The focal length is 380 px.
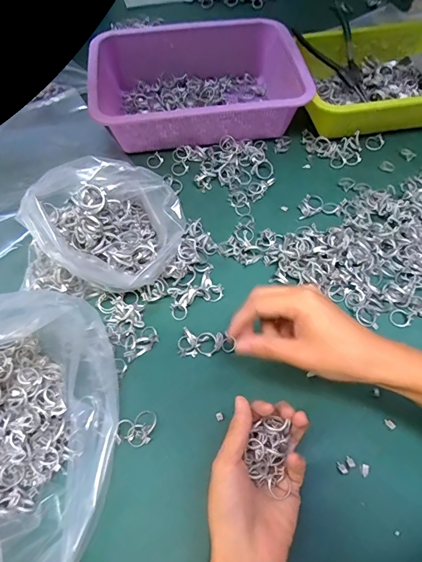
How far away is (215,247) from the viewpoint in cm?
47.1

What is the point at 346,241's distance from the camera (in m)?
0.441

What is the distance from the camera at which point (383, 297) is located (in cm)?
42.6

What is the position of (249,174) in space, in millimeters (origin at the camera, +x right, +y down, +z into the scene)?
(54, -150, 540)

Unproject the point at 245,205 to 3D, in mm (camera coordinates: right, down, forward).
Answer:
(46, -100, 511)

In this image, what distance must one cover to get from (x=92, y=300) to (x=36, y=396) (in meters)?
0.127

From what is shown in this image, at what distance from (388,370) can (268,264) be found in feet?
0.682

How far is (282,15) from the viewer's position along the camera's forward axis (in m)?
0.849

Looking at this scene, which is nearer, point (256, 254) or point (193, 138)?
point (256, 254)

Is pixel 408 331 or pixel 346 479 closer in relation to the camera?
pixel 346 479

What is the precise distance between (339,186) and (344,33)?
0.906 ft

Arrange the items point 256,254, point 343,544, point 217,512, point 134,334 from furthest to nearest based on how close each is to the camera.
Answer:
point 256,254 > point 134,334 > point 343,544 > point 217,512

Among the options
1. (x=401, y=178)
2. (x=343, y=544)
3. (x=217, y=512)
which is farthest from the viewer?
(x=401, y=178)

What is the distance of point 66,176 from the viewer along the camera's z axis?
396 millimetres

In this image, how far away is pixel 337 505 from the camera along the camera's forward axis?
32.8 centimetres

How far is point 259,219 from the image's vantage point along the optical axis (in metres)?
0.495

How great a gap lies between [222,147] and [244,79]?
175 mm

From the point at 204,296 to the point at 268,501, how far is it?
8.40 inches

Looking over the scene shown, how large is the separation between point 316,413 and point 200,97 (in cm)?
51.3

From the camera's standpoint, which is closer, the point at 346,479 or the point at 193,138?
the point at 346,479

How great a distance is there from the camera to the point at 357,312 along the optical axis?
1.363 feet

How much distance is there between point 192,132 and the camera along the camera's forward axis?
563mm

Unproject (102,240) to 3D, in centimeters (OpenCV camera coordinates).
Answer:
(-11.4, -4.3, 40.4)
